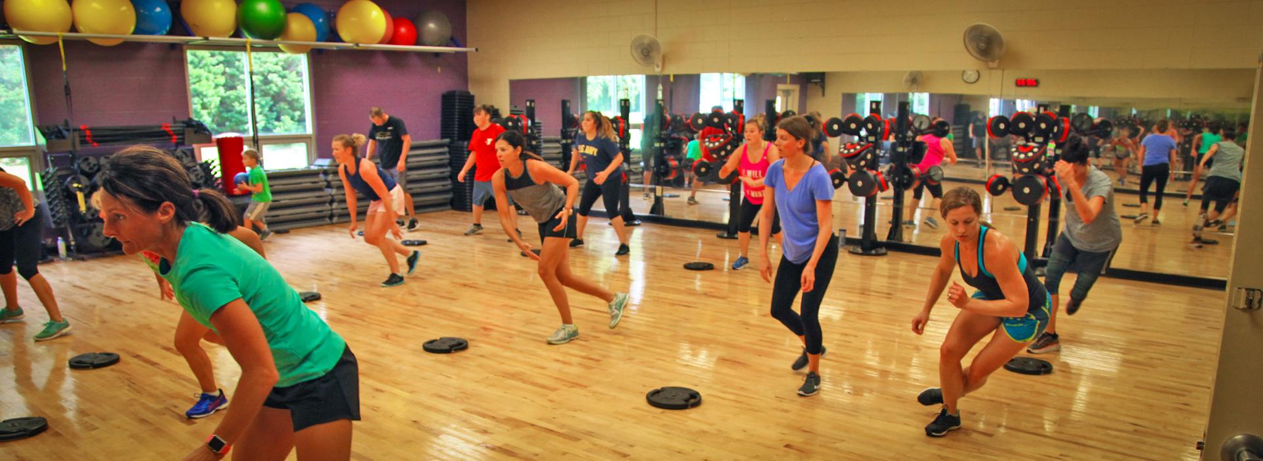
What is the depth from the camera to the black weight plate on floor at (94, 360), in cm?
462.1
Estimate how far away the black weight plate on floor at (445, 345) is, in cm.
489.5
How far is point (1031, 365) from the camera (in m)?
4.555
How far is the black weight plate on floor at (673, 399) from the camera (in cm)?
401.6
